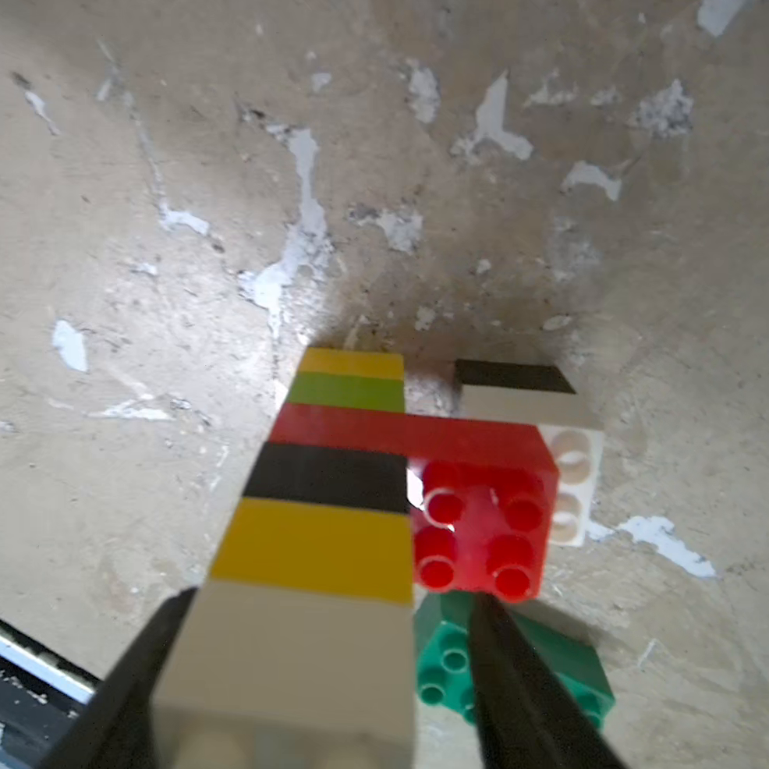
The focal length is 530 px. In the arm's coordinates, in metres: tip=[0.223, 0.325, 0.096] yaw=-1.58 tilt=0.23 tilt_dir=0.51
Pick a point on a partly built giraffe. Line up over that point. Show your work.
Partly built giraffe: pixel (325, 476)
Going straight down, the gripper lands at: (358, 418)
Error right in the picture ≈ -0.002 m
Error up in the picture ≈ 0.019 m, after correcting for the viewing angle (in raw pixels, the point is below the landing spot)
Picture right, in the arm's axes = (cos(yaw), sin(yaw)) = (cos(-1.58), sin(-1.58)) = (-0.009, -1.000)
Picture up, in the arm's axes = (-sin(yaw), cos(yaw)) = (1.000, -0.009)
Move = error right × picture right + error up × picture up = -0.002 × (-0.009, -1.000) + 0.019 × (1.000, -0.009) = (0.019, 0.002) m
New position = tip + move = (0.223, 0.325) + (0.019, 0.002) = (0.242, 0.327) m
Length of the move = √(0.019² + 0.002²) = 0.019 m
Already lined up (within 0.02 m)? 0.019 < 0.02, so yes
